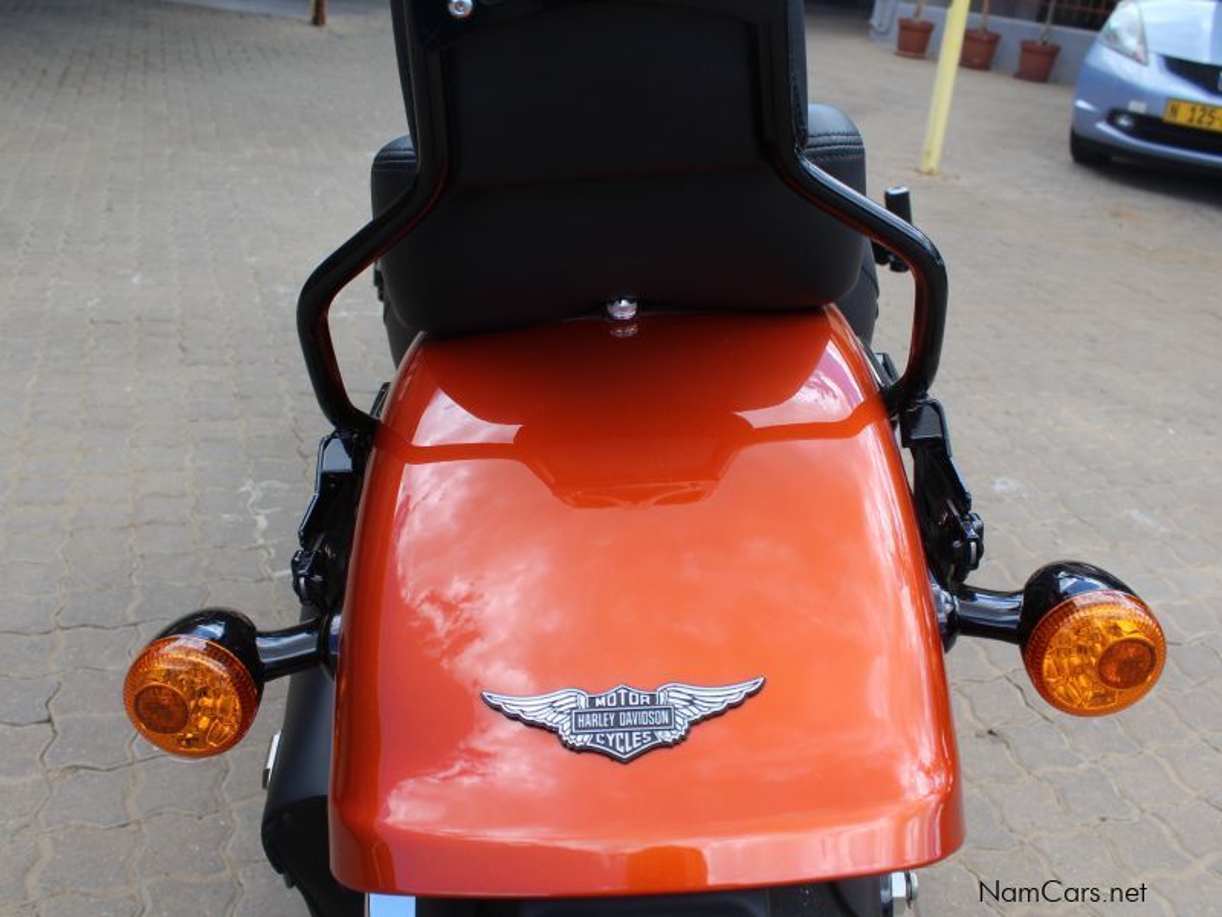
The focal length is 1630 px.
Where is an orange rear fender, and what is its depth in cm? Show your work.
Pixel: (639, 596)
Edges: (336, 702), (918, 541)
Apparent span = √((918 - 336)² + (702 - 541)²) = 604 px
Actual span ≈ 24.0 cm
Distance = focal length × actual span / apparent span = 1630 × 24.0 / 604 = 64.8 cm
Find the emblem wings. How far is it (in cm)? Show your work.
Pixel: (578, 699)
Edges: (489, 705), (761, 686)
Apparent span = √((761 - 489)² + (705 - 686)²) = 273 px
Actual span ≈ 10.3 cm
Distance = focal length × actual span / apparent span = 1630 × 10.3 / 273 = 61.5 cm
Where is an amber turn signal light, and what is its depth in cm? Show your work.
Pixel: (1095, 653)
Edges: (1028, 674), (1161, 631)
Apparent span = √((1161 - 1028)² + (674 - 631)²) = 140 px
Actual span ≈ 5.7 cm
Distance = focal length × actual span / apparent span = 1630 × 5.7 / 140 = 66.4 cm
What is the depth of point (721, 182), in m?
0.70
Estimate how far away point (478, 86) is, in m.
0.64
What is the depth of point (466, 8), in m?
0.61
